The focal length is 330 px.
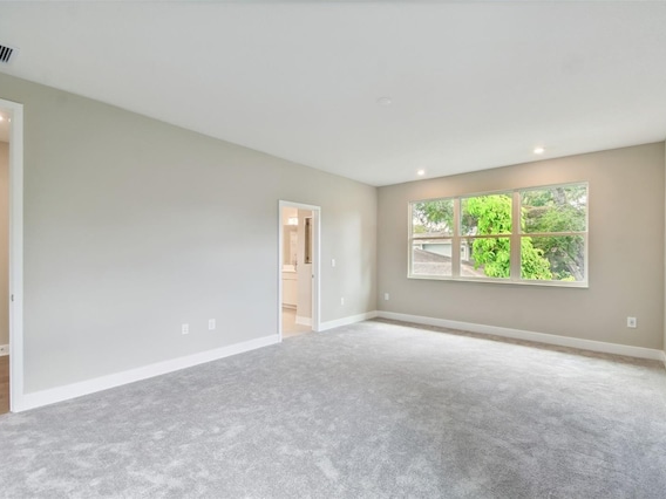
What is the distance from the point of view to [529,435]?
2.30 meters

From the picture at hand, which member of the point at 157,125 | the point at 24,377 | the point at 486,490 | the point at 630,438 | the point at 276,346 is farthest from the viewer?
the point at 276,346

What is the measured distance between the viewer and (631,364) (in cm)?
380

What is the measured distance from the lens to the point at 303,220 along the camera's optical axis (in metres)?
6.78

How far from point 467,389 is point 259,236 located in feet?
10.4

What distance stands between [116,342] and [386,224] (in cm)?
497

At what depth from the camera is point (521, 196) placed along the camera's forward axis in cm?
512

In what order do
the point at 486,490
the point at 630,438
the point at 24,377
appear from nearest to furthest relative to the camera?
the point at 486,490 → the point at 630,438 → the point at 24,377

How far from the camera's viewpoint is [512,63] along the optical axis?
2400 mm

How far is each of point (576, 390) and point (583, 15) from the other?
308 cm

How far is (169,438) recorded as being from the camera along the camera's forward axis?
230 cm

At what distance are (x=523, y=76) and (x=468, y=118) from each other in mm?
840

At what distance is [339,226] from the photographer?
5995 millimetres

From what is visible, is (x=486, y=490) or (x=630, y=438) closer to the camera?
(x=486, y=490)

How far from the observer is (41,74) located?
2716 mm

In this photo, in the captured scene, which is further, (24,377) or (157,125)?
(157,125)

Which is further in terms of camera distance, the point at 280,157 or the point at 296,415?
the point at 280,157

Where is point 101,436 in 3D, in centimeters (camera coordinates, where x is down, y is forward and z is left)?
(131, 234, 162)

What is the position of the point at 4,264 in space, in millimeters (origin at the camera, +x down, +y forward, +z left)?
(186, 4272, 4181)

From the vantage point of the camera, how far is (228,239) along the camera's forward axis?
168 inches

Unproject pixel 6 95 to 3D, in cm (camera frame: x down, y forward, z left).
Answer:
(-125, 273, 265)

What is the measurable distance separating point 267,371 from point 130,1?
10.8 ft

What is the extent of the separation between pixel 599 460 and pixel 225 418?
101 inches
